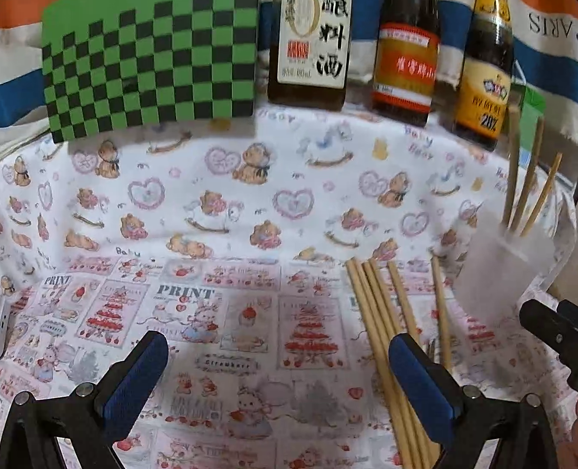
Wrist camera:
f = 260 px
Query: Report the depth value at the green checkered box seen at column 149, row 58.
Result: 5.1 in.
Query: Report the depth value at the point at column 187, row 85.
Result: 5.8 in.
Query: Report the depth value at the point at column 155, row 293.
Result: 8.4 in.
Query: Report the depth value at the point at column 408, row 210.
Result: 9.8 in.
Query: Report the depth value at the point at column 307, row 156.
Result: 8.3 in.
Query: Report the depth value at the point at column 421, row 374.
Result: 3.0 in.
